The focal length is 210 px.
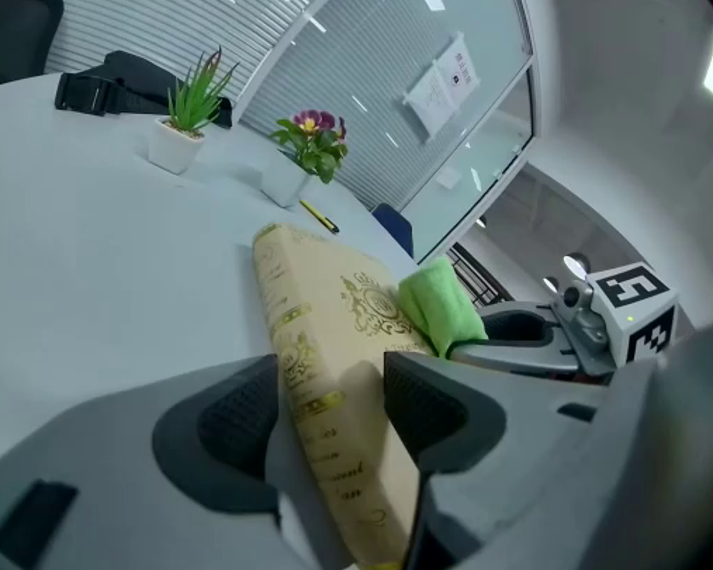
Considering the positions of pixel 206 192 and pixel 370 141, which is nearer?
pixel 206 192

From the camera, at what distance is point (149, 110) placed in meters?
0.181

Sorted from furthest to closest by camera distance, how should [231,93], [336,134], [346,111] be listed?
[346,111] > [231,93] > [336,134]

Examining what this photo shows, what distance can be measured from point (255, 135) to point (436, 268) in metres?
0.714

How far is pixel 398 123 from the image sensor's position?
0.830 meters

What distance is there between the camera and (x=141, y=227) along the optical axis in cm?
10.1

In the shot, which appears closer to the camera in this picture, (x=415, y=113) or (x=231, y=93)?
(x=231, y=93)

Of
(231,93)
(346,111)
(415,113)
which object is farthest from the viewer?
(415,113)

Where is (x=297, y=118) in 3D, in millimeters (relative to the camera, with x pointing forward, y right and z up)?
(215, -71, 213)

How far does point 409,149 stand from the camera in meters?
0.988

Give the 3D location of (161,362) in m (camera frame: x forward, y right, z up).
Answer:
(0.075, -0.090, -0.041)

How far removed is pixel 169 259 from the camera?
0.108 metres

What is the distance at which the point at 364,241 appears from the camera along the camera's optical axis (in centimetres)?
46.9

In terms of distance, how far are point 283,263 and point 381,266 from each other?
0.128m

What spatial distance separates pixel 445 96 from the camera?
0.794 meters

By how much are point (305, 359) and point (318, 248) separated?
0.098 metres

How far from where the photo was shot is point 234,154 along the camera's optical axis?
310mm

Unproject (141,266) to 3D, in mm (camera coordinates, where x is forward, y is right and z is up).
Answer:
(90, -128, 6)

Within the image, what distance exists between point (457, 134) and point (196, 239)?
1.464 meters

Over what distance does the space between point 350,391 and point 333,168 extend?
0.855ft

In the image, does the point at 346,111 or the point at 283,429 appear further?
the point at 346,111

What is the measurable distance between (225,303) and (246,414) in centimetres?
8.3

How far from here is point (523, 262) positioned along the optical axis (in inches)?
103.28
